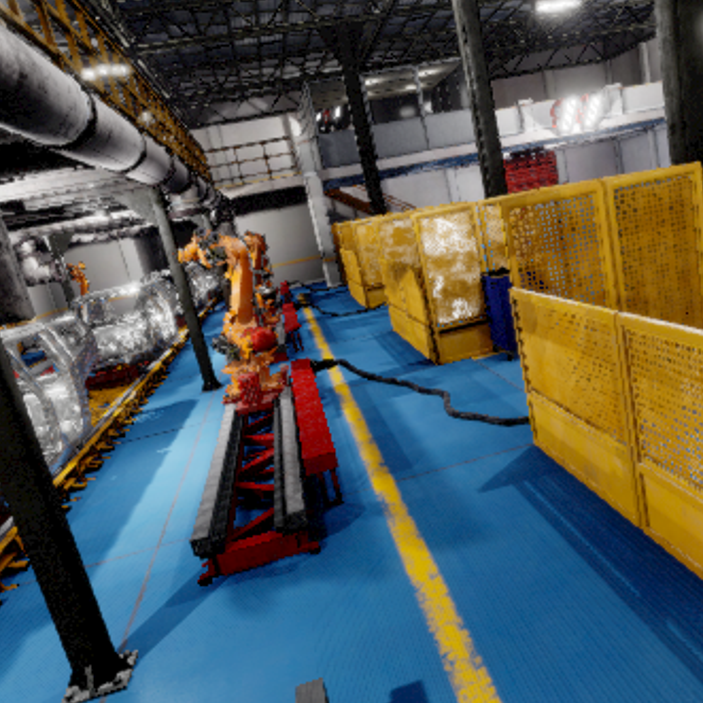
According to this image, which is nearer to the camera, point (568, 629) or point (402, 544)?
point (568, 629)

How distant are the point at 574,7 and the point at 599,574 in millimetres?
25839

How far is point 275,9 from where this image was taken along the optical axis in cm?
2296

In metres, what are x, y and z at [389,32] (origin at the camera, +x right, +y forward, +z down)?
(1.78, 28.26, -12.87)

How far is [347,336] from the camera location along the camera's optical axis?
570 inches

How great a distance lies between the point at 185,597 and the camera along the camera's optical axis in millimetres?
5022

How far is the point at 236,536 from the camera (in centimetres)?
544

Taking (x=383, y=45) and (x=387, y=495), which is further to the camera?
(x=383, y=45)

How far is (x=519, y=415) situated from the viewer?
714 centimetres

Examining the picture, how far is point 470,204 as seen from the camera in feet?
32.2

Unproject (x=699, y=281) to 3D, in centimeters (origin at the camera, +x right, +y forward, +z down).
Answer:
(337, 617, -67)

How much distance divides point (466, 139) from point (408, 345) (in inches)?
630

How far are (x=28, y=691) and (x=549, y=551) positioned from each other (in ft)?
11.0

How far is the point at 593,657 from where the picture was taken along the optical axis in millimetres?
3274

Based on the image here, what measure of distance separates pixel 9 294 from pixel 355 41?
68.6 feet

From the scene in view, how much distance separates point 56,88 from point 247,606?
3444 mm

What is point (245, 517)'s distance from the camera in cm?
622

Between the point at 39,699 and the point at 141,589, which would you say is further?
the point at 141,589

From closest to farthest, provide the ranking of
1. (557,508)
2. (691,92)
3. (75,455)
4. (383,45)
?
(557,508)
(691,92)
(75,455)
(383,45)

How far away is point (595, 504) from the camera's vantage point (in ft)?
15.8

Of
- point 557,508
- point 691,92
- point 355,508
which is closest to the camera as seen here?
point 557,508

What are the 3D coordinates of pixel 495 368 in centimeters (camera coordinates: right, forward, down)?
(205, 925, 25)

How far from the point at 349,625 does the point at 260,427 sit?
4.71 meters
